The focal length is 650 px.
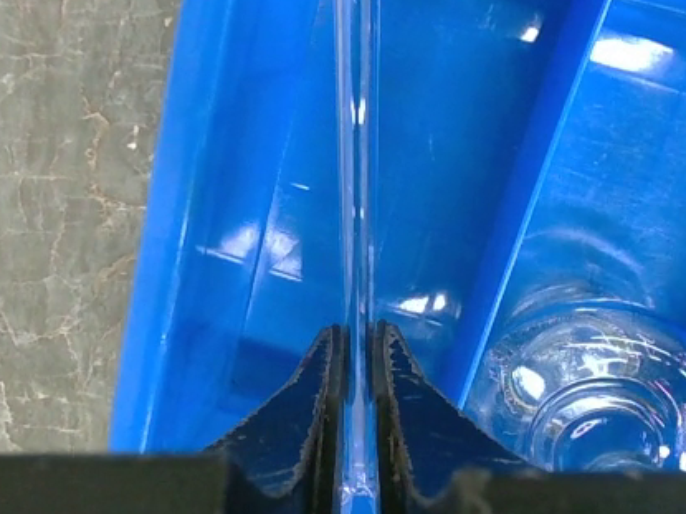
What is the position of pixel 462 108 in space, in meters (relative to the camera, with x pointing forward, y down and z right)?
(0.218, -0.050, 0.040)

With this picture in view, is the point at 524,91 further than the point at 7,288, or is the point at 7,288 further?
the point at 7,288

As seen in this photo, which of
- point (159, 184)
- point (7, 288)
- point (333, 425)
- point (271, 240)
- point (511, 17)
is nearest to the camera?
point (333, 425)

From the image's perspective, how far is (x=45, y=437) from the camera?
29.1cm

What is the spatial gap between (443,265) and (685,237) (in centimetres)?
8.3

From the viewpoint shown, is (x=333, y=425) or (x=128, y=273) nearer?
(x=333, y=425)

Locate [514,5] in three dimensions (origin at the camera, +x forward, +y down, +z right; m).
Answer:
(0.206, -0.081, 0.055)

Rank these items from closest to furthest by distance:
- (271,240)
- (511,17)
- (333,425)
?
1. (333,425)
2. (511,17)
3. (271,240)

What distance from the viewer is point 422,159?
0.226 m

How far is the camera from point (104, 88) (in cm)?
24.2

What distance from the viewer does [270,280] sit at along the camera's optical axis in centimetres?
24.7

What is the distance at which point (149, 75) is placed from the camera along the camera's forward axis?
9.34 inches

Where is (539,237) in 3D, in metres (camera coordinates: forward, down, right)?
(0.226, -0.007, 0.069)

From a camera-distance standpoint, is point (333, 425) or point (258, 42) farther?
point (258, 42)

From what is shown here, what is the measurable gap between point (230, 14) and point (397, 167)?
9.7cm

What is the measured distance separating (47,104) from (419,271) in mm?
153

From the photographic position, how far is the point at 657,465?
0.034 meters

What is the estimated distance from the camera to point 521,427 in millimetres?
184

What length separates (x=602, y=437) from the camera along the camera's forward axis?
17.1cm

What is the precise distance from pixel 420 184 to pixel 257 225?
0.196ft

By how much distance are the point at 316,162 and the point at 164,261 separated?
0.084 metres

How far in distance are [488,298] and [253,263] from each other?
94 millimetres

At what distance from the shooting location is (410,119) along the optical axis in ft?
0.730
